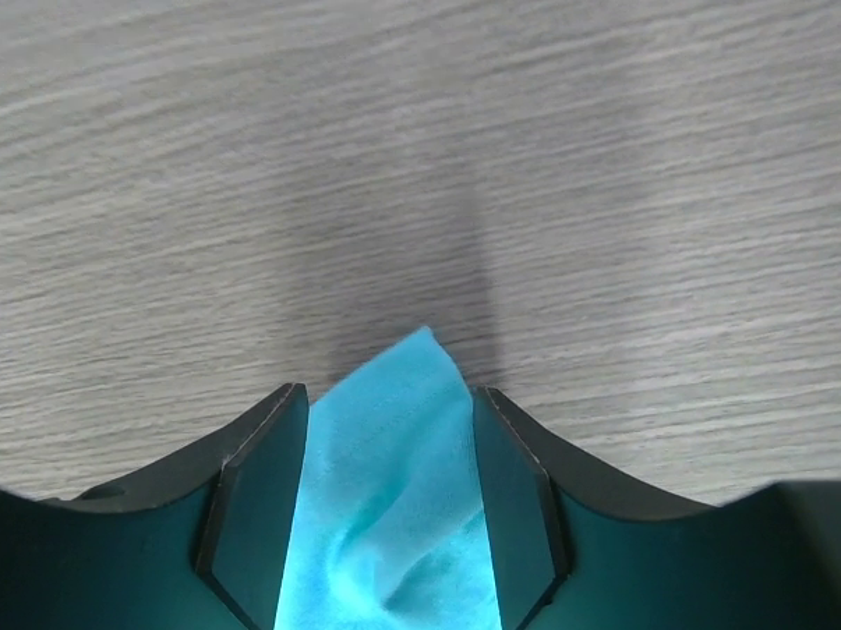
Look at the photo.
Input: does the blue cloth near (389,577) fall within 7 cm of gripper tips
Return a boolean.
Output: true
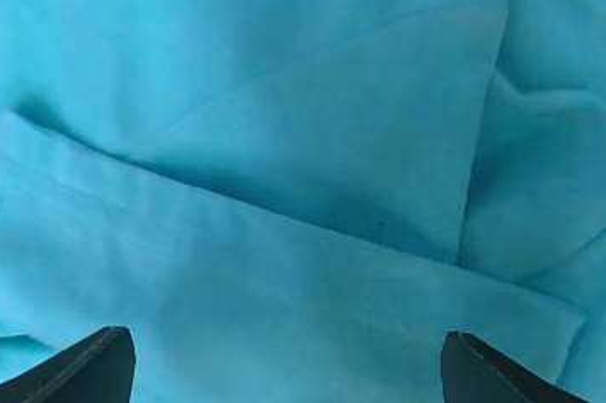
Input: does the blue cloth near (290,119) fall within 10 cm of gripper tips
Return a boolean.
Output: true
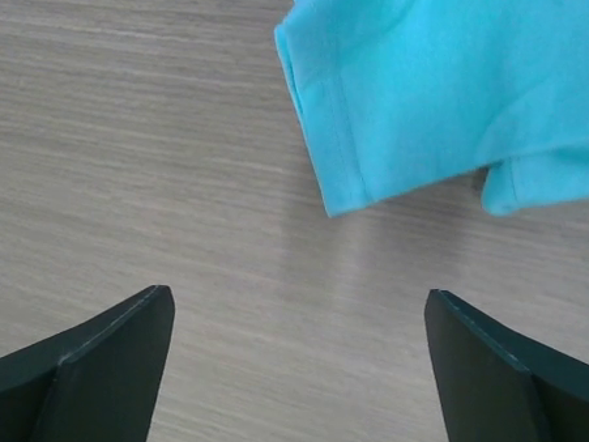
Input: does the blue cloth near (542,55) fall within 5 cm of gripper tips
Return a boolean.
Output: false
